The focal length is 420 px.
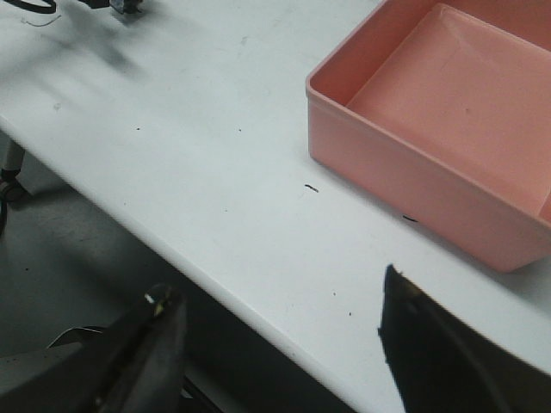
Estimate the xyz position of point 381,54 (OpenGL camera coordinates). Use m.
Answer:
(0.121, 0.158, -0.474)

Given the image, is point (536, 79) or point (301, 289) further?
point (536, 79)

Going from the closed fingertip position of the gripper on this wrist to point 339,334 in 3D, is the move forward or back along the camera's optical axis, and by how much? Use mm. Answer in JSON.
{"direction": "forward", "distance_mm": 236}

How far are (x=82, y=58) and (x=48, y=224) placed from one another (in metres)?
0.897

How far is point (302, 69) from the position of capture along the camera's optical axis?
1.629ft

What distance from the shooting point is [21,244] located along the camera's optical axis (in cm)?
121.3

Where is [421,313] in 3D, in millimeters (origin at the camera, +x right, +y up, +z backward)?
(31, -25, -90)

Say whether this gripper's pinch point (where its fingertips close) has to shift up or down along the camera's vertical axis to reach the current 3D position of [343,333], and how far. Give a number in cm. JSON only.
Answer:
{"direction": "down", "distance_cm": 8.2}

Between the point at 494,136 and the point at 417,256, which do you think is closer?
the point at 417,256

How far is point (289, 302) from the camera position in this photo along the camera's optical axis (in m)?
0.364

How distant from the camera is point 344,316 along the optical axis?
0.359m

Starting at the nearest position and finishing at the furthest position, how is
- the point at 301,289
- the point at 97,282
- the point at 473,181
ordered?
the point at 473,181 < the point at 301,289 < the point at 97,282

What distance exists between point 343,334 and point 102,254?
100.6cm

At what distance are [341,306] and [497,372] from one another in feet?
0.991

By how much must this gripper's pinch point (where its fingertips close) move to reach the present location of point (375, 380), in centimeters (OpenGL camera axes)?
(7.8, -11.3, -22.0)

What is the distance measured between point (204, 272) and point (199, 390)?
0.722 metres

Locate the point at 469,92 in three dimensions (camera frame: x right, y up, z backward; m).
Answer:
(0.219, 0.116, -0.477)

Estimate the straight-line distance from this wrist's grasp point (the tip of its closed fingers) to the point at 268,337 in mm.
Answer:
253

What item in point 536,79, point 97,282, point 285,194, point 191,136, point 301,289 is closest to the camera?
point 301,289

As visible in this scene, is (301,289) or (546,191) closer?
(301,289)

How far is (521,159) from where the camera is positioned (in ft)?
1.430

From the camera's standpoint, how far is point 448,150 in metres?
0.439

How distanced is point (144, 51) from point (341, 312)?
37.0 centimetres

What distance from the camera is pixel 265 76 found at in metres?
0.490

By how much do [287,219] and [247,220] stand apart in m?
0.038

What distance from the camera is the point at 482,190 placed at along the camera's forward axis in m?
0.306

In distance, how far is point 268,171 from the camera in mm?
427
